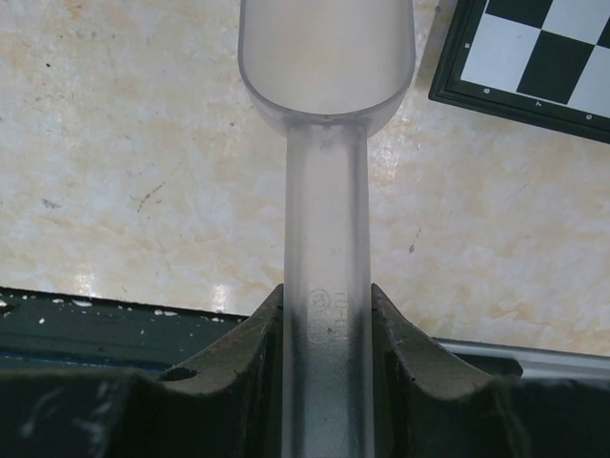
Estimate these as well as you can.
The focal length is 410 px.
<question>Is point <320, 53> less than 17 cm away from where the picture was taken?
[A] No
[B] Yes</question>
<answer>[B]</answer>
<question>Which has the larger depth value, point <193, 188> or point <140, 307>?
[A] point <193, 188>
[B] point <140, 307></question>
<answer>[B]</answer>
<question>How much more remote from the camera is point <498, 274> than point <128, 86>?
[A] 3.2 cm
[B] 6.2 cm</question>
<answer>[B]</answer>
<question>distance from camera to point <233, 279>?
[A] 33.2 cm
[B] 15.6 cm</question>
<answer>[A]</answer>
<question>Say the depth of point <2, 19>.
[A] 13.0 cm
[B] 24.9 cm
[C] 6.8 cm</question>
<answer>[B]</answer>
